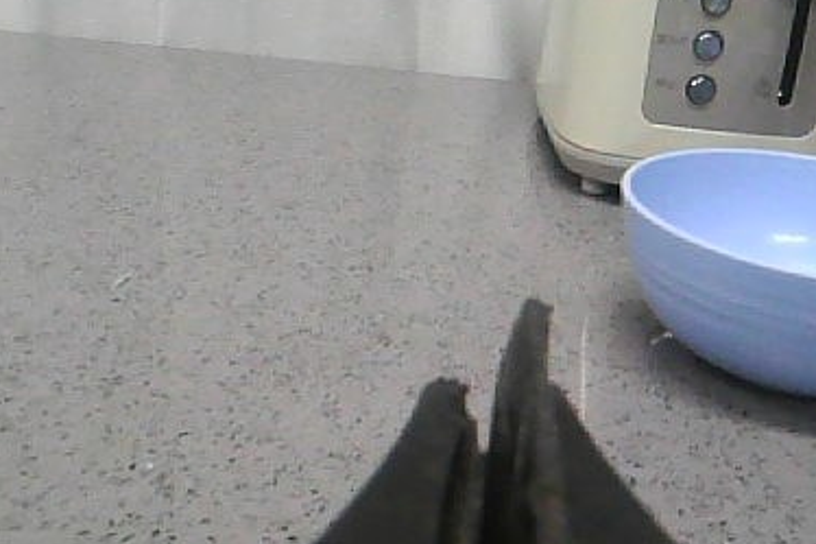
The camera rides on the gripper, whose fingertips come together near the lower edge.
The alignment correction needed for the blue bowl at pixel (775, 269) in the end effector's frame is 8.2 cm to the right and 5.0 cm down.
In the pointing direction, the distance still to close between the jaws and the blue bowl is 18.7 cm.
